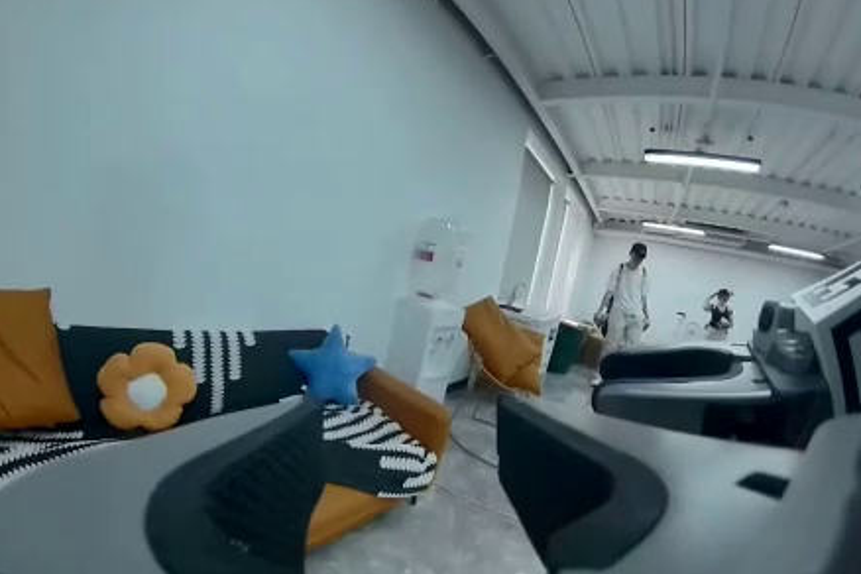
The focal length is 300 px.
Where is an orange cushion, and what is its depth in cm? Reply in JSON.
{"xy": [498, 341], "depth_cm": 157.0}
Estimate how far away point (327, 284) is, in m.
1.272
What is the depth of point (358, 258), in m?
1.376
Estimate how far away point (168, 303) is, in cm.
82.4
